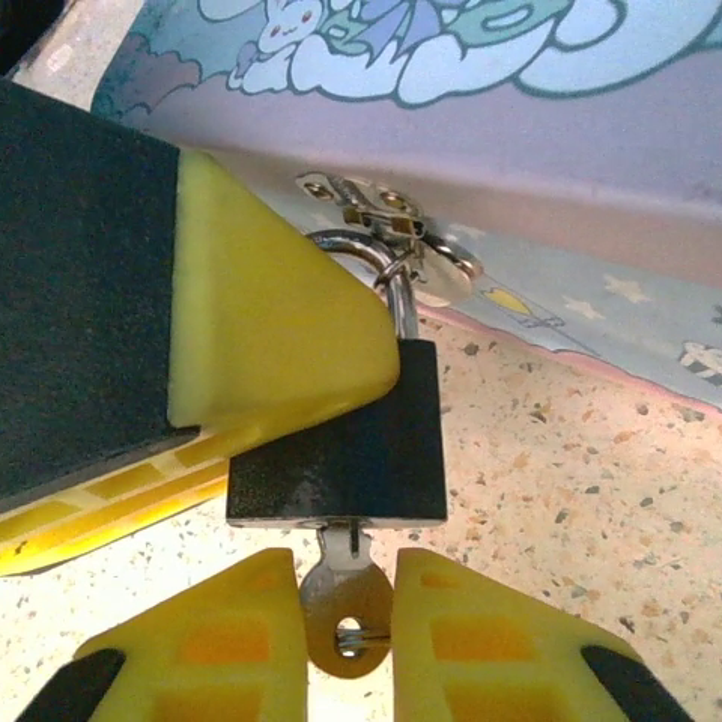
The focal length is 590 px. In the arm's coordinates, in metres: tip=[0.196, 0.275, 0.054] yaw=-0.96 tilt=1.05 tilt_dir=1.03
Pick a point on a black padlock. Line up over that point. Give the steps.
Black padlock: at (367, 465)
Where the gripper would land: (350, 585)
Gap right in the image ≈ 0.012 m
Gap up in the image ≈ 0.015 m
Image right, in the arm's axes = (cos(yaw), sin(yaw)) = (cos(-0.96), sin(-0.96)) = (0.574, -0.819)
Image up, in the arm's axes = (-sin(yaw), cos(yaw)) = (0.819, 0.574)
Move = gap right × image right + gap up × image up = 0.012 × (0.574, -0.819) + 0.015 × (0.819, 0.574) = (0.019, -0.001) m
New position = tip + move = (0.196, 0.275) + (0.019, -0.001) = (0.215, 0.274) m
Length of the move = √(0.019² + (-0.001)²) = 0.019 m
Lined up before moving (within 0.02 m)? 0.019 < 0.02, so yes
